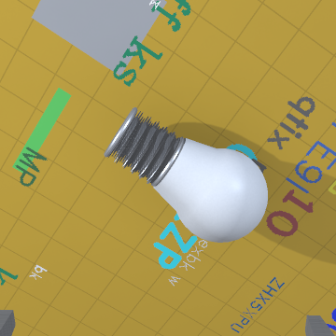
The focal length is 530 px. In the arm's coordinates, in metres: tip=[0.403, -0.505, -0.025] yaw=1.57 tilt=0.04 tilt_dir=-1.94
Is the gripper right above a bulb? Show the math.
Bulb: pixel (195, 178)
Where the gripper would land: (180, 205)
Gap right in the picture ≈ 0.006 m
Gap up in the picture ≈ 0.013 m
Picture right, in the arm's axes = (cos(yaw), sin(yaw)) = (cos(1.57), sin(1.57)) = (0.001, 1.000)
Picture up, in the arm's axes = (-sin(yaw), cos(yaw)) = (-1.000, 0.001)
Move = gap right × picture right + gap up × picture up = 0.006 × (0.001, 1.000) + 0.013 × (-1.000, 0.001) = (-0.013, 0.006) m
Target = tip + move = (0.403, -0.505) + (-0.013, 0.006) = (0.390, -0.499) m
Distance to move = √((-0.013)² + 0.006²) = 0.014 m
Lined up (within 0.02 m)? 0.014 < 0.02, so yes
